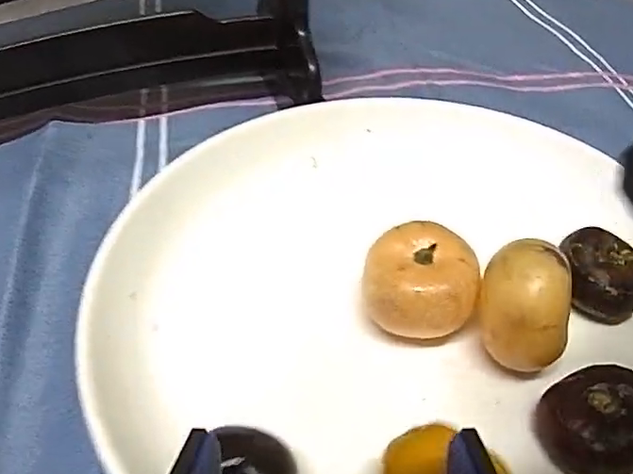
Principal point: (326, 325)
### Relative to the camera, where is the dark glossy round plum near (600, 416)? Axes are x right, y up, z backward; units are centimeters.
(8.6, -3.9, -16.7)

